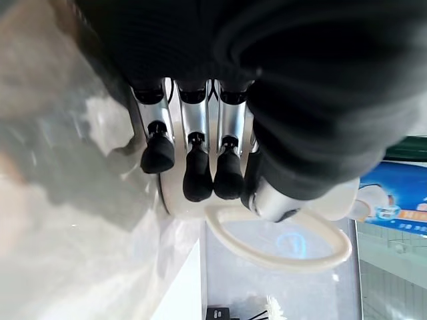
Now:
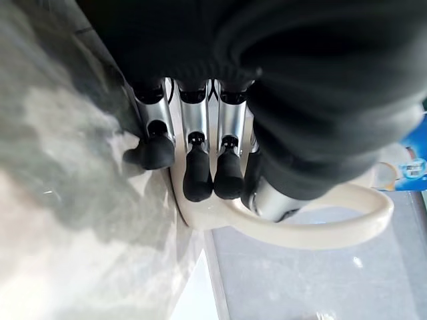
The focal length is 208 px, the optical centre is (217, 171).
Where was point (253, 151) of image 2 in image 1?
on the gripper
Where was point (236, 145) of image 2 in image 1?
on the gripper
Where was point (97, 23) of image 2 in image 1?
on the gripper
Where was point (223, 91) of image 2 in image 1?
on the gripper
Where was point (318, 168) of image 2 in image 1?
on the gripper
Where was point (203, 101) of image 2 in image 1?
on the gripper
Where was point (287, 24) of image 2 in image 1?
on the gripper
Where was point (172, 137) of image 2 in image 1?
on the gripper
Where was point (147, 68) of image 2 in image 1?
on the gripper
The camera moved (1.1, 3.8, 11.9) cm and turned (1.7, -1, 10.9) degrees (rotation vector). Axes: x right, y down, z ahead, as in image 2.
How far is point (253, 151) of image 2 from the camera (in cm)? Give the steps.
Match in image 1: it moves with the camera, so can't triangulate
Estimated depth ≈ 11.5 cm
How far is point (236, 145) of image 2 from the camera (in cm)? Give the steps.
Match in image 1: it moves with the camera, so can't triangulate
Estimated depth ≈ 13.4 cm
